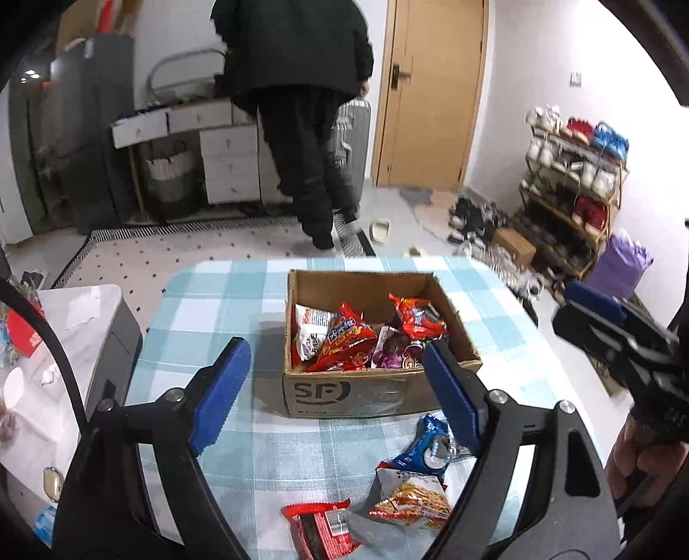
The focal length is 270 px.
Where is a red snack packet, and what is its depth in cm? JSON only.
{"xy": [350, 341], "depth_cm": 28.5}
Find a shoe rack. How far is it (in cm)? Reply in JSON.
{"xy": [551, 175], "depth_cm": 123.8}
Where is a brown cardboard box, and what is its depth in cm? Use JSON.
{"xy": [506, 238], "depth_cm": 136.5}
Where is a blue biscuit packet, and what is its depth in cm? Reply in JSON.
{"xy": [429, 453], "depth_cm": 22.4}
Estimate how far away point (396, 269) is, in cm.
53.3
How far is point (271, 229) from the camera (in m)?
1.512
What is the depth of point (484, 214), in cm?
174.1
